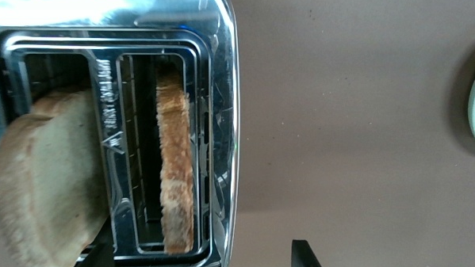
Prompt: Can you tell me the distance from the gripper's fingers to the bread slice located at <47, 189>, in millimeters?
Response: 89 mm.

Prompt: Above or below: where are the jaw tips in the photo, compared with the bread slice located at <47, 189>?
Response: Below.

